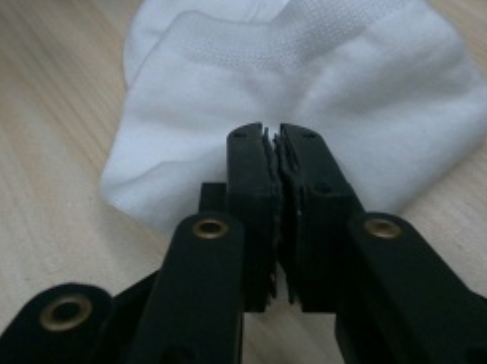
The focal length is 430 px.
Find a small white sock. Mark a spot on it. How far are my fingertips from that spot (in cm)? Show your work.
Where the fingertips would meet: pixel (266, 158), depth ~ 11.2 cm
Small white sock: pixel (354, 68), depth ~ 8.8 cm
Ahead = object depth - fingertip depth = 8.8 - 11.2 = -2.4 cm
Right of the fingertips ~ 1.6 cm
Down from the fingertips ~ -2.0 cm
Straight-line distance = sqrt(ahead**2 + right**2 + down**2) = sqrt((-2.4)**2 + 1.6**2 + (-2.0)**2) = 3.5 cm
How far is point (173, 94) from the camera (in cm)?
10.1
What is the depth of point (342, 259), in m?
0.070
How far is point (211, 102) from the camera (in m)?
0.099
